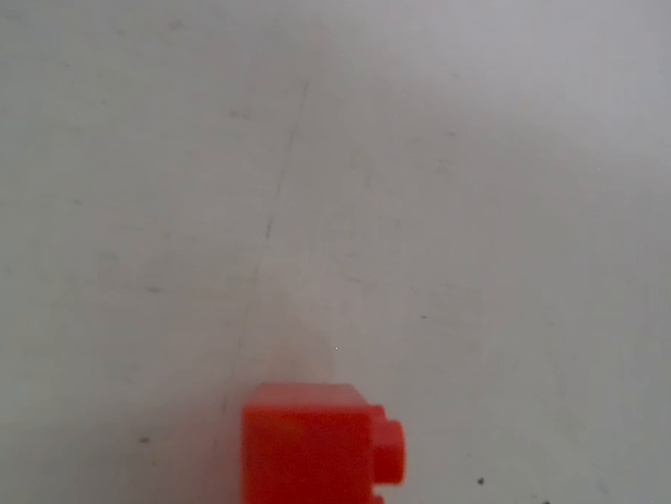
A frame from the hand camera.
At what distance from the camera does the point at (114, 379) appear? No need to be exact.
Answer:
9 centimeters or so.
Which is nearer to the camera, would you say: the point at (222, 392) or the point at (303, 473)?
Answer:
That would be the point at (303, 473).
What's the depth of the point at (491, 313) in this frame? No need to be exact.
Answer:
About 14 centimeters.
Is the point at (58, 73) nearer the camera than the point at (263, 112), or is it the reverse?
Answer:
The point at (58, 73) sits closer.
